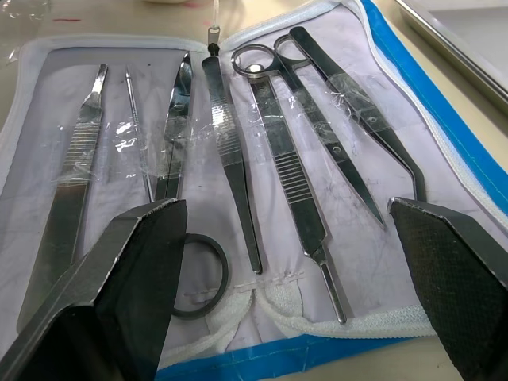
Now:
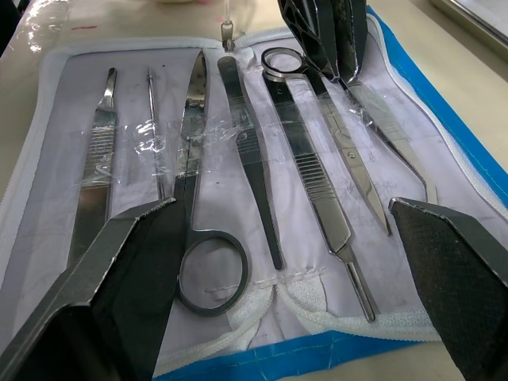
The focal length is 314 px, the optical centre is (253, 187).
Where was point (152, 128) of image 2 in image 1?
[135, 126]
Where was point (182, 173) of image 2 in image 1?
[165, 175]
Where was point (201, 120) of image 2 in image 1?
[185, 122]
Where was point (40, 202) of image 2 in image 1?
[14, 198]
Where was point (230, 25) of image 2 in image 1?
[217, 29]
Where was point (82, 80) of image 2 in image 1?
[63, 74]
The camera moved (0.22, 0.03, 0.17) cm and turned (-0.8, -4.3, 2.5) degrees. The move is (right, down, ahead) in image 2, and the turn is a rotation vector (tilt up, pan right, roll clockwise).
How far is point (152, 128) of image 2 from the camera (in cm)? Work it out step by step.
Same point in image 1: (135, 126)
Lens distortion: small
With the camera's turn undone = (135, 126) rotated by (0.8, 4.3, -2.5) degrees = (158, 128)
Disparity in x = 158 - 152 = 6 px, too small to triangulate
Estimated depth ≈ 12.6 cm
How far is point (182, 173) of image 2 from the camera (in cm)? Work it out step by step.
Same point in image 1: (165, 175)
Lens distortion: small
With the camera's turn undone = (165, 175) rotated by (0.8, 4.3, -2.5) degrees = (189, 174)
Disparity in x = 189 - 182 = 7 px, too small to triangulate
Estimated depth ≈ 11.2 cm
